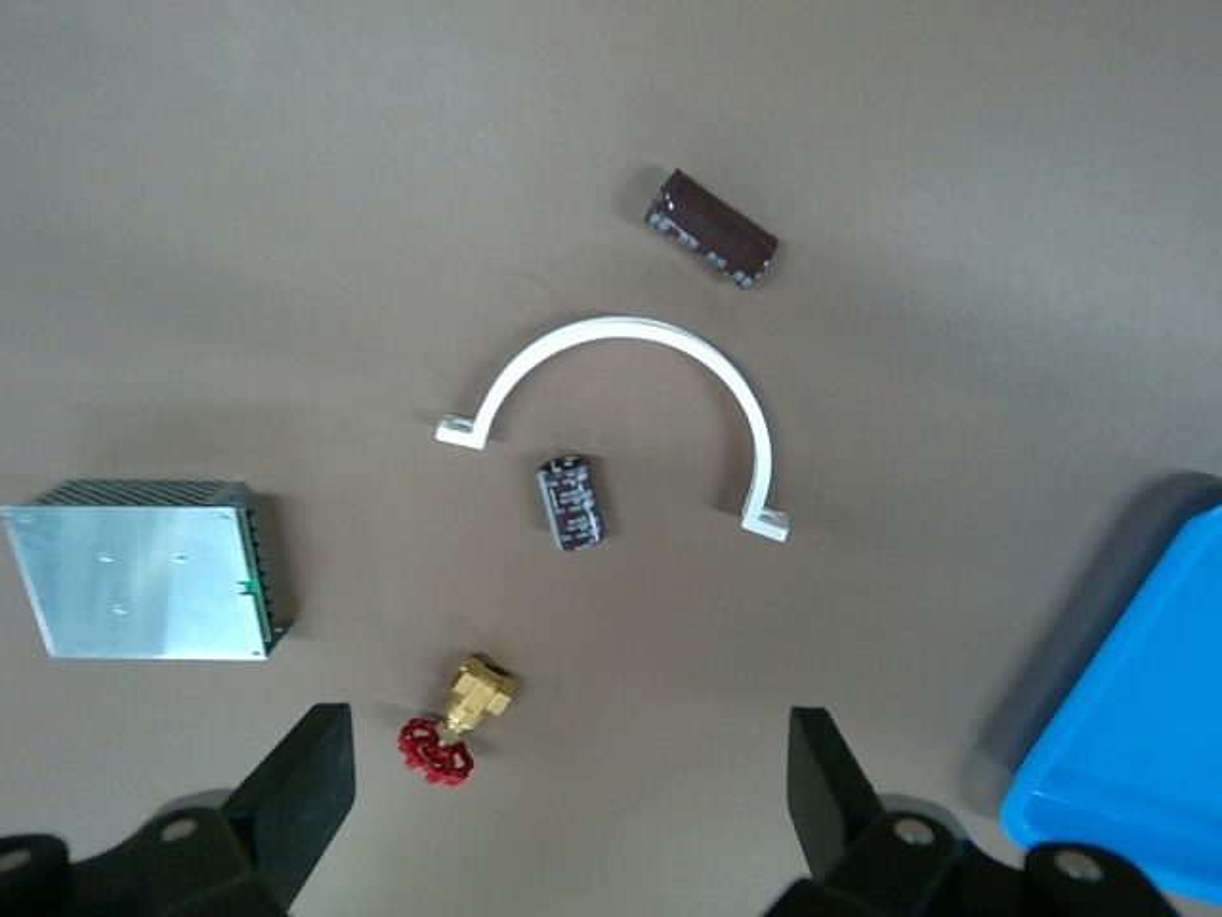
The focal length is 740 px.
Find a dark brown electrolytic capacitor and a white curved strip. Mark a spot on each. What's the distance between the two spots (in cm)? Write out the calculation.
Dark brown electrolytic capacitor: pixel (684, 211), depth ≈ 34.9 cm
White curved strip: pixel (464, 430), depth ≈ 39.6 cm
Gap across the image ≈ 15.2 cm
Depth gap = 39.6 - 34.9 = 4.7 cm
Straight-line distance = √(gap across the image² + depth gap²) = √(15.2² + 4.7²) = 15.9 cm
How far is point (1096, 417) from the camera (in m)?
0.407
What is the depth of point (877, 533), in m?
0.434
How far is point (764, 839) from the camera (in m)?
0.516
